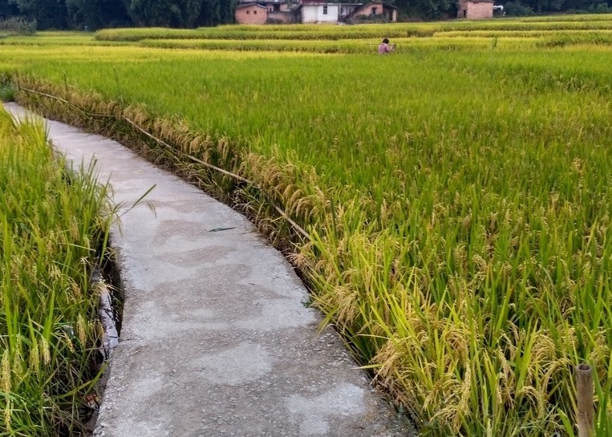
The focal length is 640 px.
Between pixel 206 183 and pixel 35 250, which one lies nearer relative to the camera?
pixel 35 250

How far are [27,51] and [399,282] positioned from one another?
719 inches

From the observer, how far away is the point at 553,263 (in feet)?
7.72

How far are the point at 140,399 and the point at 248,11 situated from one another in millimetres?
41286

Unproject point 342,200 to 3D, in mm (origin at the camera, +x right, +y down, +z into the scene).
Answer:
(185, -90, 3239)

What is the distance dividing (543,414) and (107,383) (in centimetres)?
139

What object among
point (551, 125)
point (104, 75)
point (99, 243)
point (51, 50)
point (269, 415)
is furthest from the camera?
point (51, 50)

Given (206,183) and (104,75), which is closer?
(206,183)

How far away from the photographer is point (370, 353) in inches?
92.5

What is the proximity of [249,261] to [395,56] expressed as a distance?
34.1 ft

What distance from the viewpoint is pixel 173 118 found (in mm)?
5610

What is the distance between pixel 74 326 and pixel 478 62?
9.32m

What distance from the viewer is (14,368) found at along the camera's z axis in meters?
1.92

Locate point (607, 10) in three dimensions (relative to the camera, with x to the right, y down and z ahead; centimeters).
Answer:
(2095, -1451, 4495)

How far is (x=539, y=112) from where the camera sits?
18.1 feet

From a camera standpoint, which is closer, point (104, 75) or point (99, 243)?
point (99, 243)

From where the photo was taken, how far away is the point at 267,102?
618 centimetres

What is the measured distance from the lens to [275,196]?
384cm

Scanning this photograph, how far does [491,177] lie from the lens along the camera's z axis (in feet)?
11.2

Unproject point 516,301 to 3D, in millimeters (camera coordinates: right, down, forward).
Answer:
(697, 276, 2173)

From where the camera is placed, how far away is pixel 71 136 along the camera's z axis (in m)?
7.29

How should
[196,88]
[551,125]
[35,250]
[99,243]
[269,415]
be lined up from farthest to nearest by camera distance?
[196,88] → [551,125] → [99,243] → [35,250] → [269,415]

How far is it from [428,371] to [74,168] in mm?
4331
